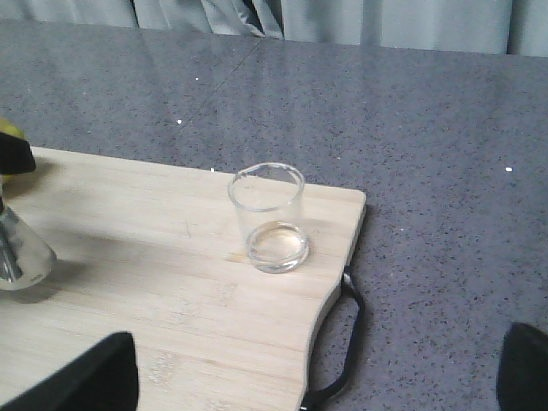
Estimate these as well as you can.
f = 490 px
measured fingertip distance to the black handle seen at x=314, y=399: 16 cm.
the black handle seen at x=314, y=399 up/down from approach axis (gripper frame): Down by 11 cm.
